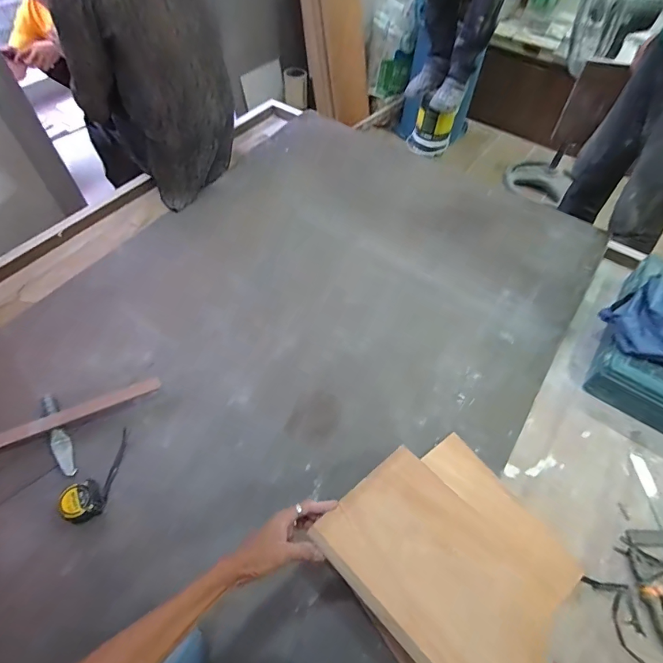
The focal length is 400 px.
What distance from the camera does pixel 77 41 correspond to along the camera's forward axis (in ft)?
3.695

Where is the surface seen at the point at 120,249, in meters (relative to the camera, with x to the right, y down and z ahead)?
(-0.672, -0.262, 1.261)

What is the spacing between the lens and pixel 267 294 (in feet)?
3.784

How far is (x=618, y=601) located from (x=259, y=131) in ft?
6.110

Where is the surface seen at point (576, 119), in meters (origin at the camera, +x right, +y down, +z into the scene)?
(0.873, -0.754, 1.409)

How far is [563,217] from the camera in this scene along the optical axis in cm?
130.4

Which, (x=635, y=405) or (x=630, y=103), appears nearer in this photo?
(x=635, y=405)

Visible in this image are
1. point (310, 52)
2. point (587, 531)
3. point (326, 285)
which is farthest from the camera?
point (310, 52)

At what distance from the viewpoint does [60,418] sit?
88.8 centimetres

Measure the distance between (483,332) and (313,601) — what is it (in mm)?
745

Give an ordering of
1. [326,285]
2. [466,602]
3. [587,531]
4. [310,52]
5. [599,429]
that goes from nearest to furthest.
[466,602] → [587,531] → [599,429] → [326,285] → [310,52]

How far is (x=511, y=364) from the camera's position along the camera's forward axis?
1031mm

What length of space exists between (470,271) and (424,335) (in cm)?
25.5

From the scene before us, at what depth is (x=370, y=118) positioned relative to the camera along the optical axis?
2.435 meters

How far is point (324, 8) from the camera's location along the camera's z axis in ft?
6.652

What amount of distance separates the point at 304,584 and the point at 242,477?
0.246 meters

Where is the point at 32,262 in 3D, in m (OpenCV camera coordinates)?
(-0.920, -0.212, 1.218)

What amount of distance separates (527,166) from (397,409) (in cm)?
188.3

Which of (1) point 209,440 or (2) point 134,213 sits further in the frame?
(2) point 134,213

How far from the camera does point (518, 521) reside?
787mm

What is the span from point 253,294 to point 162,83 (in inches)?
27.18

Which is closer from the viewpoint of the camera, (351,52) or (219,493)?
(219,493)

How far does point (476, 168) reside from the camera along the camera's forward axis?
7.199ft
